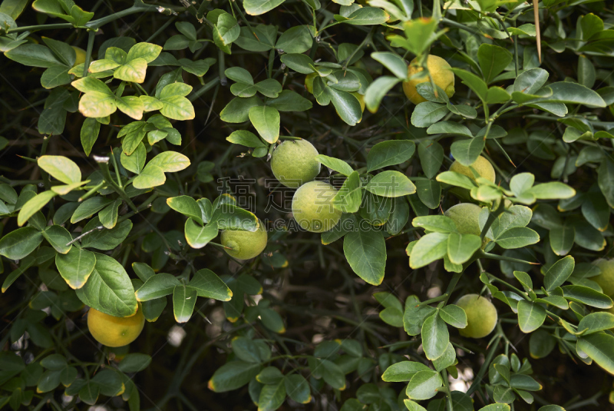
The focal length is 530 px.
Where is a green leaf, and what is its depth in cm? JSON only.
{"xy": [109, 289], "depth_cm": 35.3}
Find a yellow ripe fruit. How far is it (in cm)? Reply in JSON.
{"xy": [115, 327], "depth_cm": 40.0}
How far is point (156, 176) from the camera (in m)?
0.331
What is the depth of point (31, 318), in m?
0.452
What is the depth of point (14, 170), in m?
0.486
